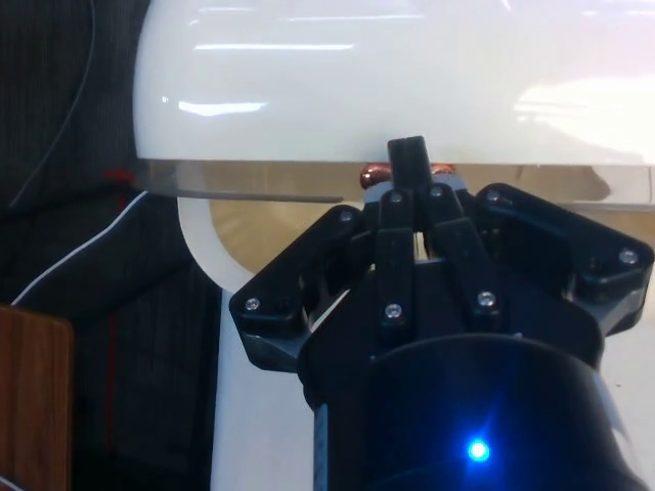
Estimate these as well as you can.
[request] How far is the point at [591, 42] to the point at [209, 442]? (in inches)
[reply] roughly 60.4 inches
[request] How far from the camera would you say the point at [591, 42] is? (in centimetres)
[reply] Depth: 25.6 centimetres.
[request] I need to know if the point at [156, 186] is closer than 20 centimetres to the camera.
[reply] No
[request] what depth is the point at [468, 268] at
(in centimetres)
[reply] That's 15.1 centimetres.
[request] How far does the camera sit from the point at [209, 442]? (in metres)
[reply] It's about 1.618 metres away.
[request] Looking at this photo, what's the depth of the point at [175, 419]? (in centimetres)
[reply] Around 162.3 centimetres.
